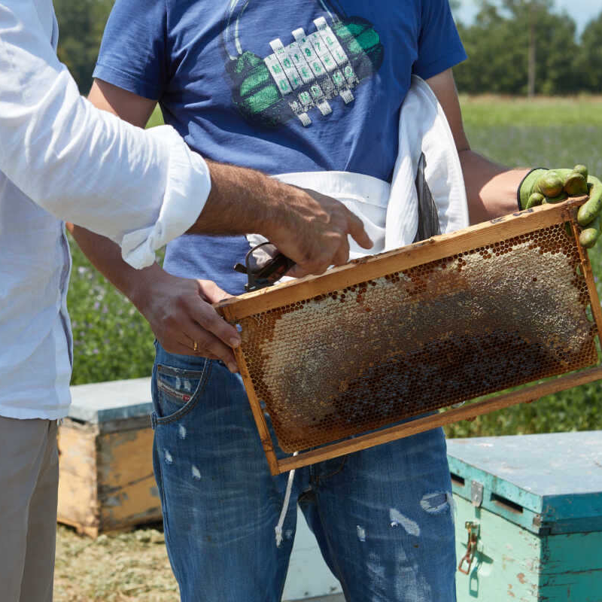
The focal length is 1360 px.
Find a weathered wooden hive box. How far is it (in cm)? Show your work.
Position in the image: (107, 457)
Endpoints: (102, 532), (113, 381)
Size in the image = sqrt((113 - 102)**2 + (532 - 381)**2) = 151 px
Real size ~ 33.6 cm
Distance from the camera = focal length * real size / size in the image = 1360 * 33.6 / 151 = 302.6 cm
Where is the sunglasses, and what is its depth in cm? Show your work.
Position in the image: (263, 266)
Endpoints: (247, 275), (286, 256)
Size in the image = sqrt((286 - 247)**2 + (275 - 256)**2) = 43 px
Real size ~ 5.3 cm
Distance from the camera = focal length * real size / size in the image = 1360 * 5.3 / 43 = 167.6 cm
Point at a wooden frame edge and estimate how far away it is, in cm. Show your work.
Position in the image: (396, 259)
Endpoints: (217, 311), (583, 202)
Size in the image = sqrt((583 - 217)**2 + (311 - 202)**2) = 382 px
Real size ~ 44.5 cm
Distance from the camera = focal length * real size / size in the image = 1360 * 44.5 / 382 = 158.4 cm
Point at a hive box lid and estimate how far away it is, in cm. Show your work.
Position in the image: (111, 401)
Endpoints: (71, 405), (152, 397)
Size in the image = sqrt((152 - 71)**2 + (405 - 397)**2) = 81 px
Real size ~ 17.8 cm
Distance from the camera = focal length * real size / size in the image = 1360 * 17.8 / 81 = 298.9 cm
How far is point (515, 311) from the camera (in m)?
1.675
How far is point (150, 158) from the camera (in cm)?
136.3
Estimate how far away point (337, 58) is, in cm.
170.3
